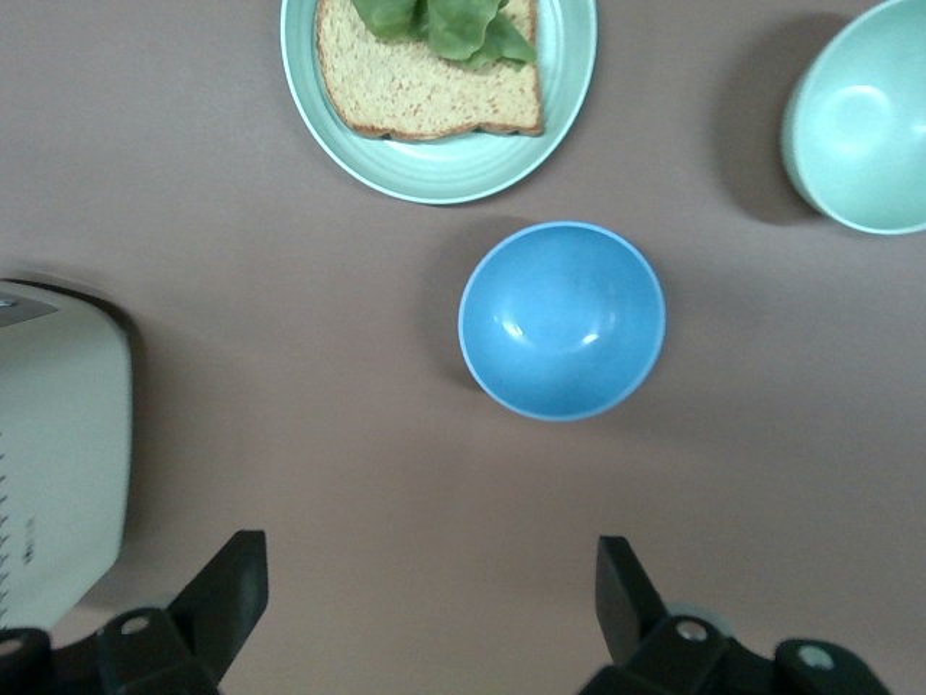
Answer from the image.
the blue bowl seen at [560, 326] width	13.6 cm.
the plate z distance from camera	38.9 cm.
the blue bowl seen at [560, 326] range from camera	41.5 cm.
